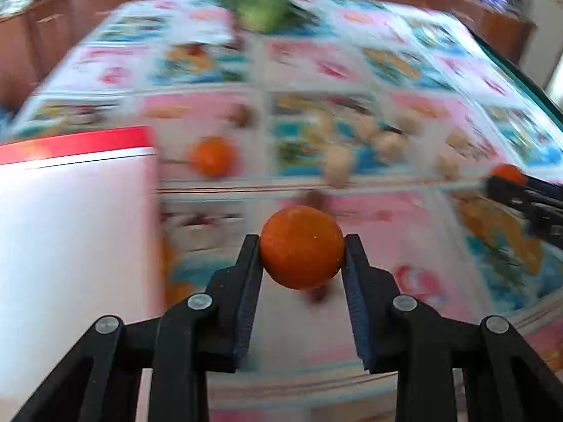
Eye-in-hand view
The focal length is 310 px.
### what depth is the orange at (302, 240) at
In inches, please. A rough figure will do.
I'd estimate 4 in.

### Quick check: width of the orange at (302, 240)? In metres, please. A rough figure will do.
Best guess: 0.03 m.

